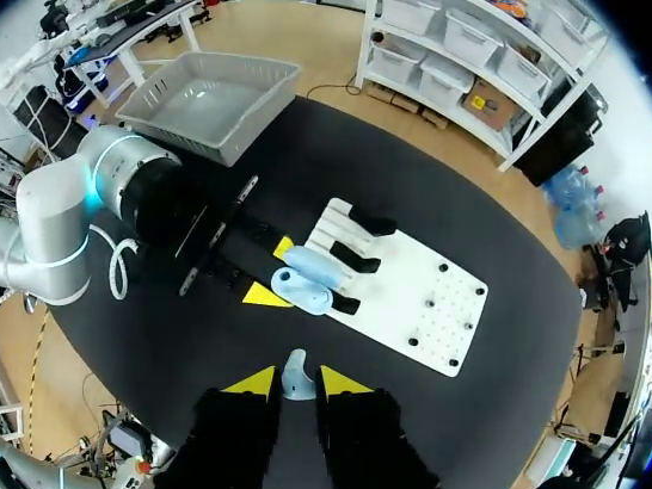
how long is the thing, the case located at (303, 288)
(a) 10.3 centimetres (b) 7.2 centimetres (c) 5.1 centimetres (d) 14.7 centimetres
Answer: c
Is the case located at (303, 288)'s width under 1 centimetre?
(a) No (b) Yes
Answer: a
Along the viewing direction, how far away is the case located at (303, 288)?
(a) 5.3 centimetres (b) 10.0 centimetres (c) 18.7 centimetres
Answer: c
